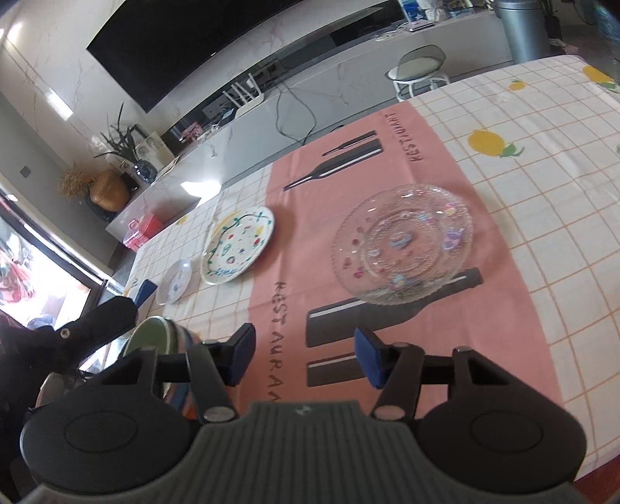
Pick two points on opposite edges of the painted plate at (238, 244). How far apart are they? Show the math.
Real size ≈ 14.6 cm
Edges: (201, 275), (270, 210)
Size in pixels = sqrt((270 - 201)^2 + (275 - 210)^2) = 95 px
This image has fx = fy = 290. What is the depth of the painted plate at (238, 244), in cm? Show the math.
Distance = focal length * real size / size in pixels = 290 * 14.6 / 95 = 44.6 cm
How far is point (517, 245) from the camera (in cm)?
20.7
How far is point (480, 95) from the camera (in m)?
0.344
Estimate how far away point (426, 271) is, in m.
0.247
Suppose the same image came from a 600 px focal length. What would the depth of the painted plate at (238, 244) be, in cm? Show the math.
Distance = focal length * real size / size in pixels = 600 * 14.6 / 95 = 92.2 cm
